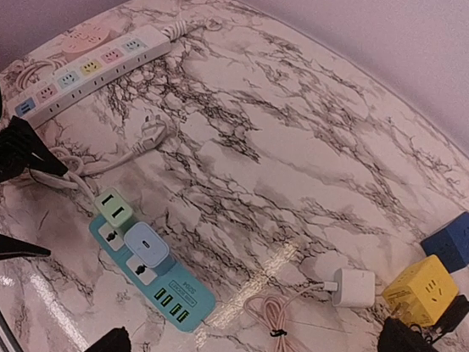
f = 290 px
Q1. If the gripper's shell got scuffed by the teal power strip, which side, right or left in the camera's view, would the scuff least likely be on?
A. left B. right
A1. B

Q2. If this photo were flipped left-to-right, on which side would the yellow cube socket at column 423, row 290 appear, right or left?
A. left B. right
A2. A

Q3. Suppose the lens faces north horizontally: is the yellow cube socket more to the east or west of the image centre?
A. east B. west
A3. A

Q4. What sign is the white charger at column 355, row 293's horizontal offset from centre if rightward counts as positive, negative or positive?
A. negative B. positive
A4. B

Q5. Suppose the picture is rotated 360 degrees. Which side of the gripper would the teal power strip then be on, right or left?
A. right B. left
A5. B

